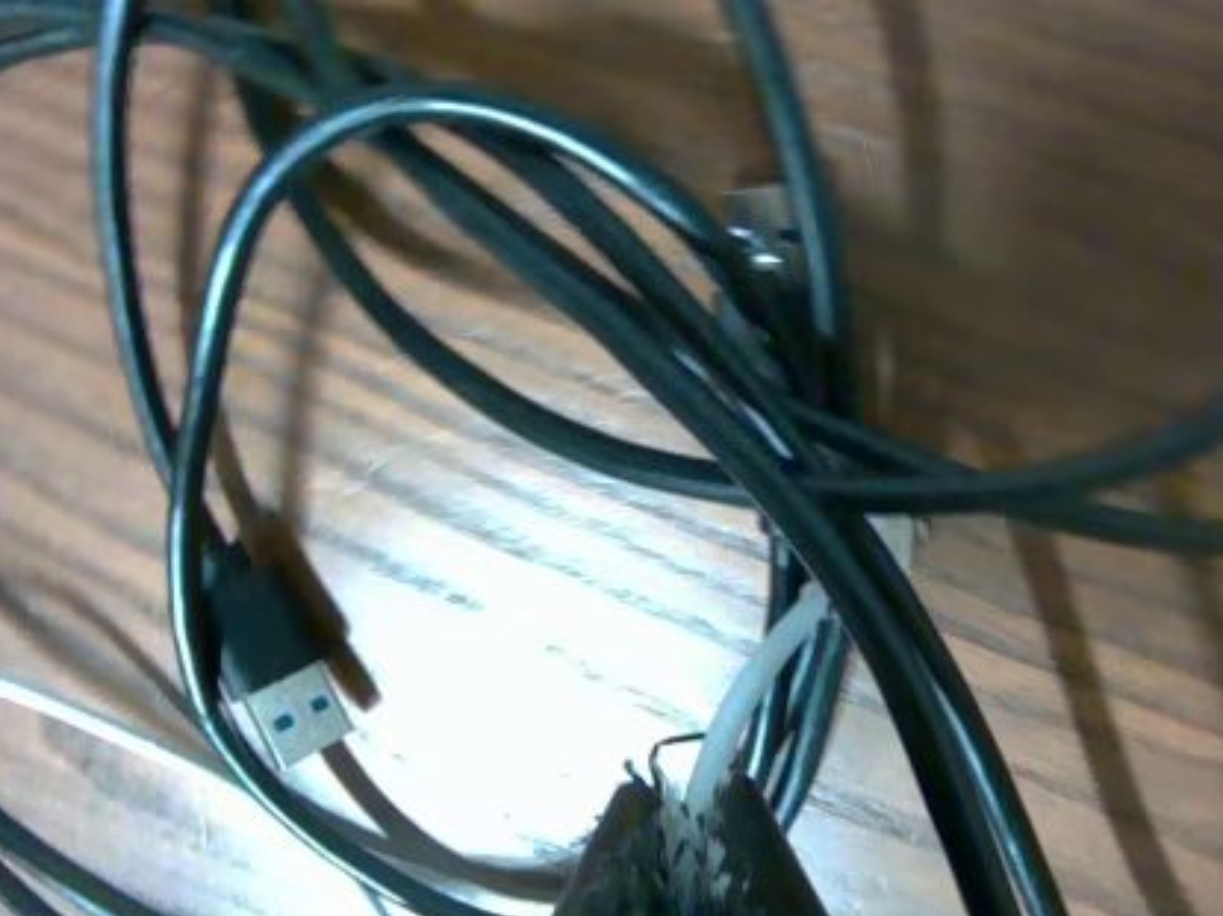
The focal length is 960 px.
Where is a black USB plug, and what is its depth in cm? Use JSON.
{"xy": [278, 681], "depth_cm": 14.7}
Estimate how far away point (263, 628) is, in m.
0.147
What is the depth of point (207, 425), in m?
0.141
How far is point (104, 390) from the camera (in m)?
0.150
